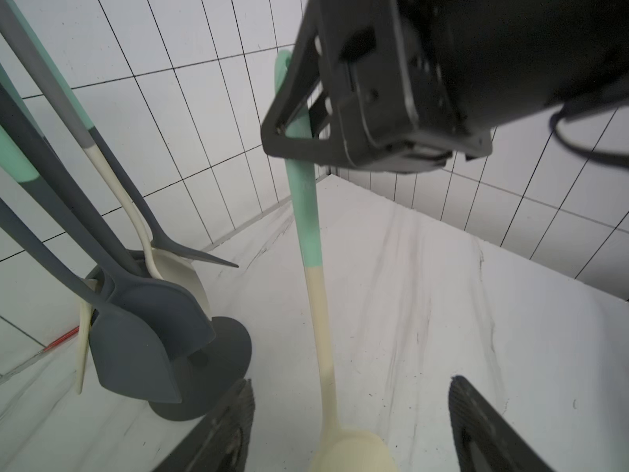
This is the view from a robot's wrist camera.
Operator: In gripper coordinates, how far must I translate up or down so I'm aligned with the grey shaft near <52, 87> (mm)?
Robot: 92 up
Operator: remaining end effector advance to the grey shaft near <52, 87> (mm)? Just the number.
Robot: 143
